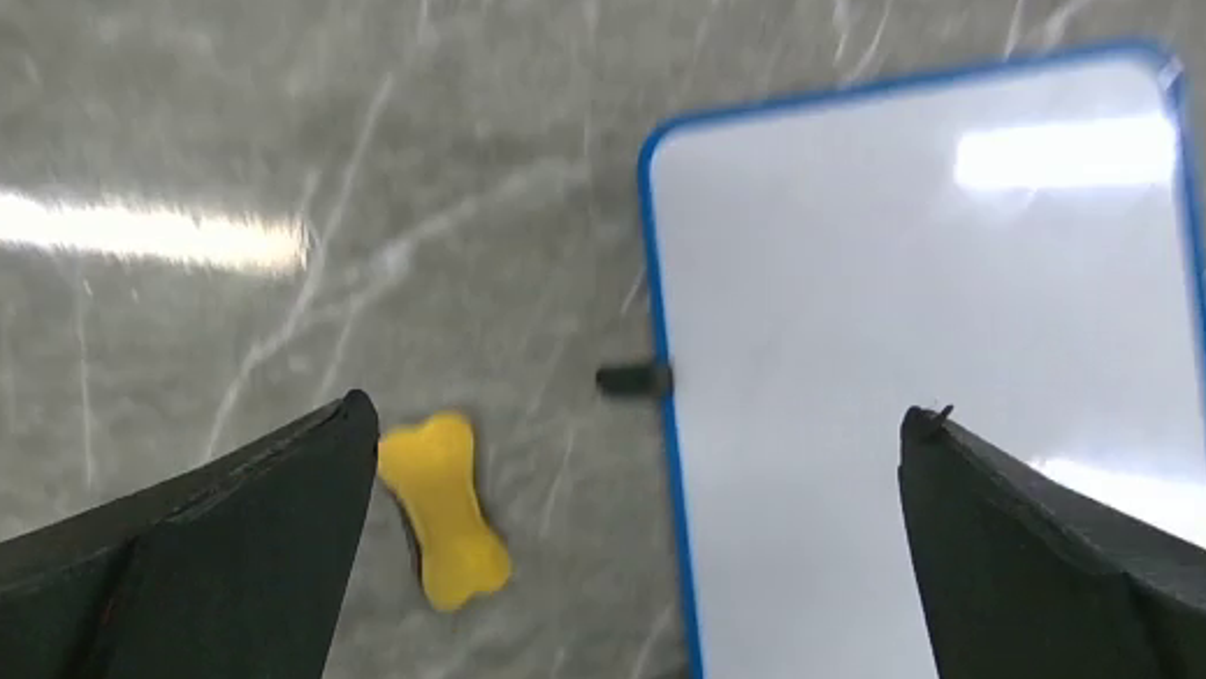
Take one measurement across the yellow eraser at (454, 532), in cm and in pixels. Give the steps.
Actual size ≈ 7.0 cm
Endpoints: (417, 428), (476, 594)
Apparent size = √((476 − 417)² + (594 − 428)²) = 176 px
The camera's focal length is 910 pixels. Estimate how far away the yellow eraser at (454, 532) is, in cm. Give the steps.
Distance from the camera = focal length × actual size / apparent size = 910 × 7.0 / 176 = 36.2 cm
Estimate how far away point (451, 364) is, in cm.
37.6
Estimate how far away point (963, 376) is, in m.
0.352
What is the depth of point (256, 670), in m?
0.108
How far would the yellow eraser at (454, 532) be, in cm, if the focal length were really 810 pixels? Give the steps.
Distance from the camera = focal length × actual size / apparent size = 810 × 7.0 / 176 = 32.2 cm
